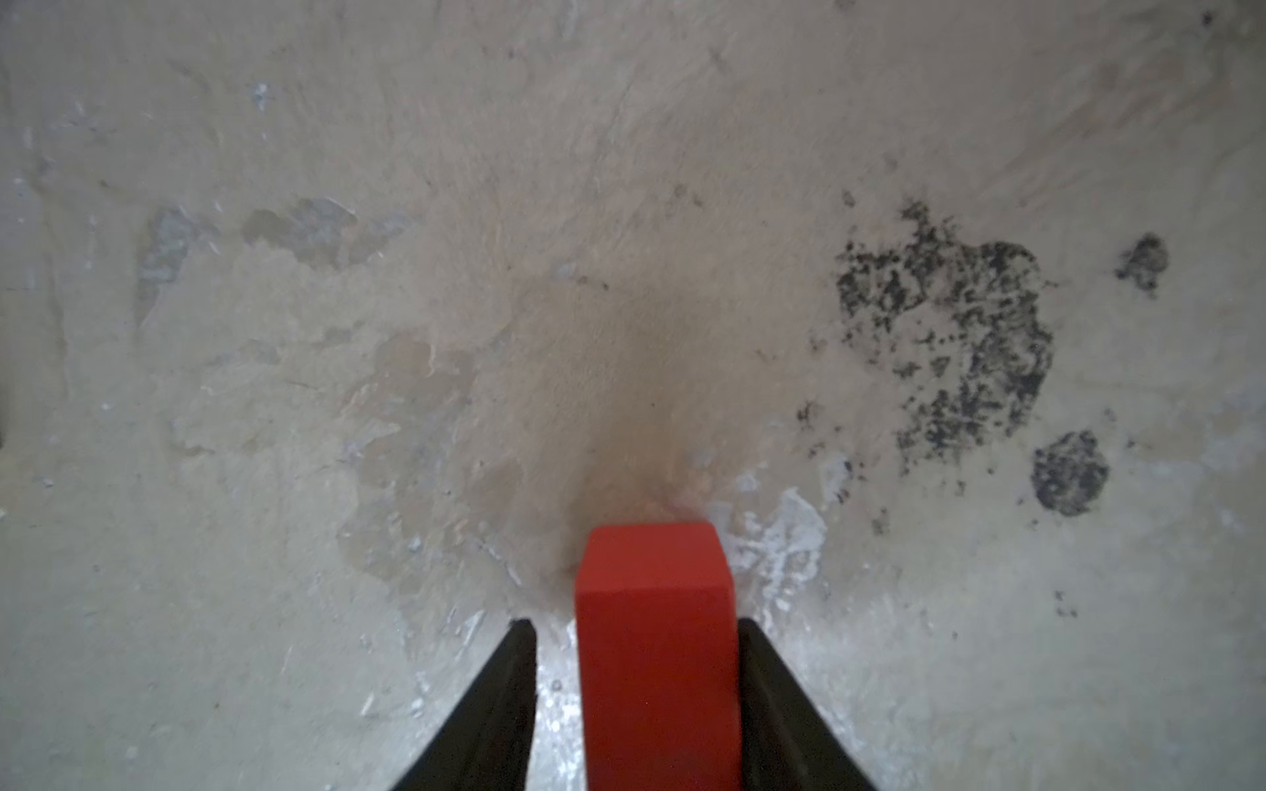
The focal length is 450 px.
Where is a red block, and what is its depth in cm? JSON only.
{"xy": [657, 630], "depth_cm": 7.8}
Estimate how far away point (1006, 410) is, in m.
0.107
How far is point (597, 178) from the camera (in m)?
0.105
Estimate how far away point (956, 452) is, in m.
0.108
